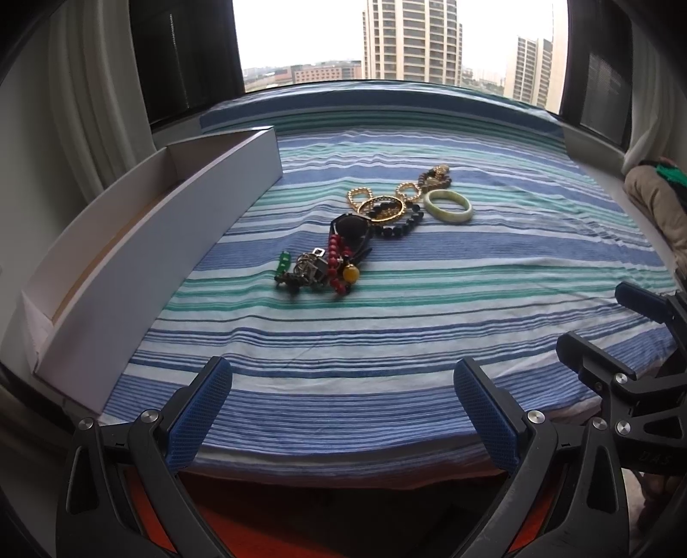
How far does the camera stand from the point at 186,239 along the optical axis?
28.4 centimetres

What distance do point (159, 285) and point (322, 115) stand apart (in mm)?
632

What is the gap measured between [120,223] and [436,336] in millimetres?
592

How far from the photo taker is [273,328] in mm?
246

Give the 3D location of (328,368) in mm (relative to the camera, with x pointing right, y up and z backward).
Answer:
(-11, -71, -217)

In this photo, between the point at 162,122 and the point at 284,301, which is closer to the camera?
the point at 284,301

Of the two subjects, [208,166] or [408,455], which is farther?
[208,166]

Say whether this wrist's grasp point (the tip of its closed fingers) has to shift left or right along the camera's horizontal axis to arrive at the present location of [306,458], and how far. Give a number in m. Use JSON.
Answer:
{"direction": "left", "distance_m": 0.025}

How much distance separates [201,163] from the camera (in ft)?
1.53

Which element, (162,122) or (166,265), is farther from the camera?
(162,122)

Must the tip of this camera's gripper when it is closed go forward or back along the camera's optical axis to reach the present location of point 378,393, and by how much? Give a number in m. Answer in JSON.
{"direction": "forward", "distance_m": 0.070}

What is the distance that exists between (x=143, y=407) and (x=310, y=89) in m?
0.82

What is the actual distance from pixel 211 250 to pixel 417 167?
394 millimetres

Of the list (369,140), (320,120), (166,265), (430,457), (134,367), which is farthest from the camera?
(320,120)

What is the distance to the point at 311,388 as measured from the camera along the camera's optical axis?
205mm

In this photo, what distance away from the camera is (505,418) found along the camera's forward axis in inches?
2.55

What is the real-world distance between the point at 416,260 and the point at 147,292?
31.2cm

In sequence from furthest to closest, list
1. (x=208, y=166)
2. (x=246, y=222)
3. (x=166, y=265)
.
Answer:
1. (x=246, y=222)
2. (x=208, y=166)
3. (x=166, y=265)

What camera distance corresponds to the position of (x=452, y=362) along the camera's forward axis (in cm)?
21.3

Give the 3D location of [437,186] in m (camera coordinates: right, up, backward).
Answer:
(0.161, 0.164, -0.401)

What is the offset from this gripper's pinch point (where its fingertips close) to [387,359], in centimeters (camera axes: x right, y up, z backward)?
(4.1, -2.9, -9.0)

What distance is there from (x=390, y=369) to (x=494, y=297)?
0.14m

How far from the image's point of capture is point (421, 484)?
159 mm

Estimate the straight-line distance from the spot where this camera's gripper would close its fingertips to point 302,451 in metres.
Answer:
0.10

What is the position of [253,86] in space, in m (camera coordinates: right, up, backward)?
(-0.298, 0.677, -0.679)

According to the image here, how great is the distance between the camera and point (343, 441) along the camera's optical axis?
0.17 m

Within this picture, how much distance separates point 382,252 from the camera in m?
0.31
